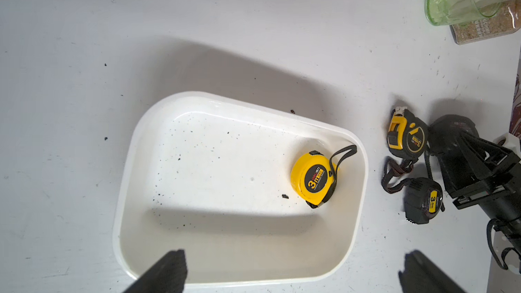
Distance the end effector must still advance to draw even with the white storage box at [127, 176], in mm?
88
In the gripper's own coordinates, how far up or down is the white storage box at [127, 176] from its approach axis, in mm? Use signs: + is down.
29
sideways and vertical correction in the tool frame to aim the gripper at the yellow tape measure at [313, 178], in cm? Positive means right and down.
(2.4, 10.0)
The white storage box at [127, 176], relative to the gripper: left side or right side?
left
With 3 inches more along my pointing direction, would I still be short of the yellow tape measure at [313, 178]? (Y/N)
Y
